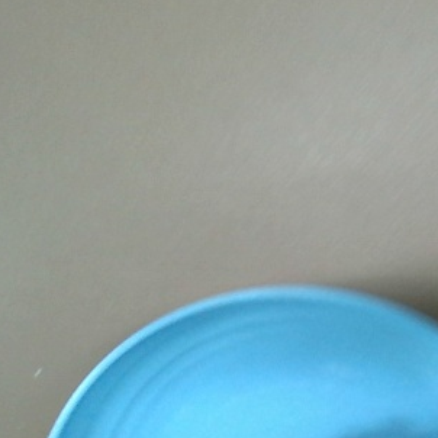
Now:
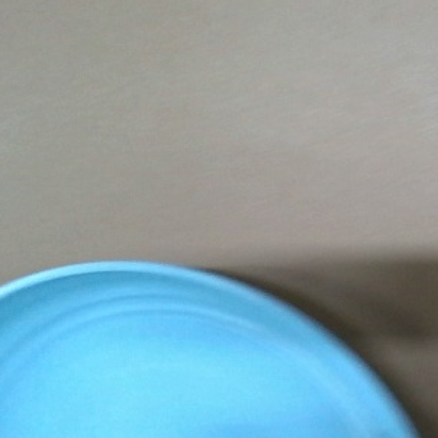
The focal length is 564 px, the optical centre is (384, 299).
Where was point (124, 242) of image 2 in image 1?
[219, 283]
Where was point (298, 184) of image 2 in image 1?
[365, 199]
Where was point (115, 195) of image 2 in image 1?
[205, 242]
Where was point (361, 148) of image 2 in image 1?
[414, 156]
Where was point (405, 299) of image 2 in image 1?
out of view
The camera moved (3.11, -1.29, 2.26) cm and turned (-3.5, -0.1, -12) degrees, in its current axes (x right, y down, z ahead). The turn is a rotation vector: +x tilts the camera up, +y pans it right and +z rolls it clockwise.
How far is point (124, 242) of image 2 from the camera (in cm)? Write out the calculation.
In image 1: (219, 283)
Lens distortion: small
With the camera's turn undone = (219, 283) rotated by (3.5, 0.1, 12) degrees = (230, 215)
Disparity in x = 230 - 124 = 106 px
Pixels from centre = 230 - 384 = -154 px
Depth = (focal length * move right - pixels from centre * move ahead) / disparity = (564 * 3.11 - (-154) * 2.26) / 106 = (1754.04 - (-348.04)) / 106 = 2102.08 / 106 = 19.8 cm
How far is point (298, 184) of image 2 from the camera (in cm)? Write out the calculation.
In image 1: (365, 199)
Lens distortion: small
With the camera's turn undone = (365, 199) rotated by (3.5, 0.1, 12) degrees = (391, 162)
Disparity in x = 391 - 298 = 93 px
Pixels from centre = 391 - 384 = 7 px
Depth = (focal length * move right - pixels from centre * move ahead) / disparity = (564 * 3.11 - 7 * 2.26) / 93 = (1754.04 - 15.82) / 93 = 1738.22 / 93 = 18.7 cm
